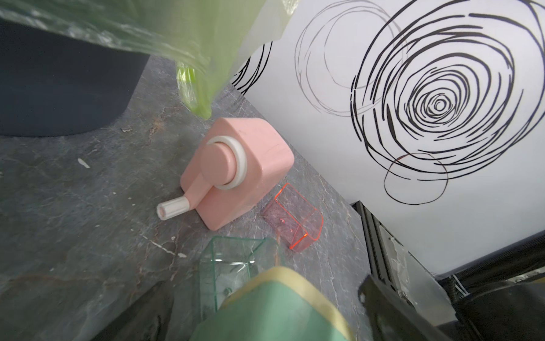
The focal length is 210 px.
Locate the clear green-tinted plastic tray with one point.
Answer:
[228,266]

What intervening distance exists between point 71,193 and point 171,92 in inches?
6.98

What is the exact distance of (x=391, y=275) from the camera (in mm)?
345

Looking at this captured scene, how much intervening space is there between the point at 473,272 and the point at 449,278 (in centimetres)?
4.6

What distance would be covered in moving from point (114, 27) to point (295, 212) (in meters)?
0.247

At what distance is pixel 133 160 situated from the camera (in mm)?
164

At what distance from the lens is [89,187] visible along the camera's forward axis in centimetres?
13.0

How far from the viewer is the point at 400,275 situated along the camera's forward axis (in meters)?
0.369

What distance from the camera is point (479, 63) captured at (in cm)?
36.7

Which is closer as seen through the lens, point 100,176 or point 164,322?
point 164,322

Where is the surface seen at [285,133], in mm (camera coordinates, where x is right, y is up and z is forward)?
(31, 82, 494)

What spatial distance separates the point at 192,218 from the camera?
0.167 metres

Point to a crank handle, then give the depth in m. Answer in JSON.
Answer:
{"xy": [218, 164], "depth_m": 0.134}

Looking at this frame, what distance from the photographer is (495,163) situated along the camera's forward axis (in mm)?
411

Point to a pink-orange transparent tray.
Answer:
[295,216]

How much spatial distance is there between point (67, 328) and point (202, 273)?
0.230 ft

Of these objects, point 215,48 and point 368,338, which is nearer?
point 215,48

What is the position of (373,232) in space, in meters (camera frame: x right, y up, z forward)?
(0.206, -0.120, 0.426)

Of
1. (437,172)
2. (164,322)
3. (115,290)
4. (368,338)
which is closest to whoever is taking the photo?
(164,322)

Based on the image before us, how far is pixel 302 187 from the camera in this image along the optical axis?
34.8 centimetres
